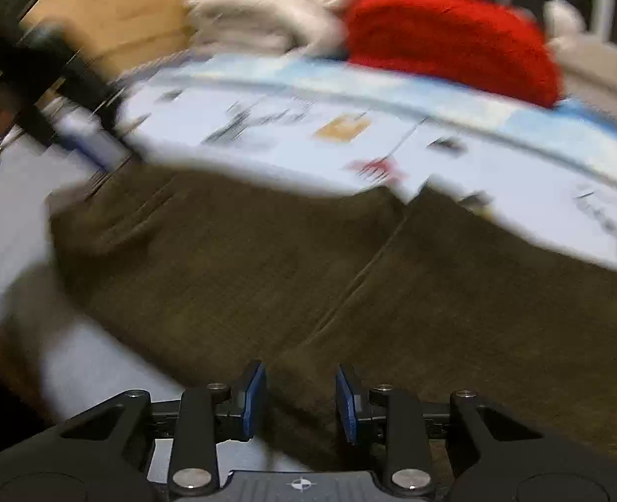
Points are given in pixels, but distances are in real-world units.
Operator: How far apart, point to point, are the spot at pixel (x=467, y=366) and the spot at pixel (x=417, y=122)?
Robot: 55.2 centimeters.
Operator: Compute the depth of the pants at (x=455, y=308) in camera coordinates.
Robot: 26.0 centimeters.
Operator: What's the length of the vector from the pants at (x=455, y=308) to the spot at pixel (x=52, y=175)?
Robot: 67.9 centimeters.
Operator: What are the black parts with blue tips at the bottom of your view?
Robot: They are the fingers of your gripper.
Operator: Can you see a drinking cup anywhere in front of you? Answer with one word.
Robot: No
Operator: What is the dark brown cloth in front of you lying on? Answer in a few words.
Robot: A white printed sheet
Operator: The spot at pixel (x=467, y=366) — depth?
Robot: 22.8 centimeters.
